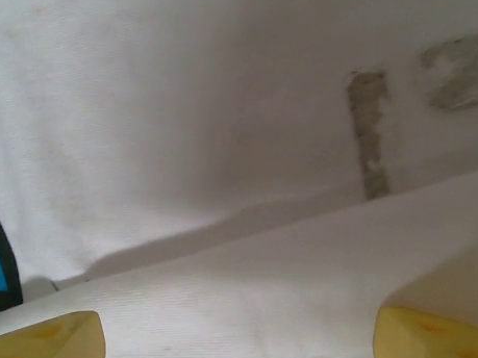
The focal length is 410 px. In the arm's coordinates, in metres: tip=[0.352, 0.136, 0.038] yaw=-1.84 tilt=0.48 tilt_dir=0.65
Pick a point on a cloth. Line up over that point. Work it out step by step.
Cloth: pixel (250, 329)
Spot straight below the gripper: (265, 293)
Error right in the image ~ -0.004 m
Error up in the image ~ -0.011 m
Image right, in the arm's axes = (cos(yaw), sin(yaw)) = (cos(-1.84), sin(-1.84)) = (-0.266, -0.964)
Image up, in the arm's axes = (-sin(yaw), cos(yaw)) = (0.964, -0.266)
Move = error right * image right + error up * image up = -0.004 * (-0.266, -0.964) + (-0.011) * (0.964, -0.266) = (-0.010, 0.007) m
Target = tip + move = (0.352, 0.136) + (-0.010, 0.007) = (0.342, 0.143) m
Distance to move = sqrt((-0.010)**2 + 0.007**2) = 0.012 m
Lined up before moving (within 0.02 m)? 0.012 < 0.02, so yes
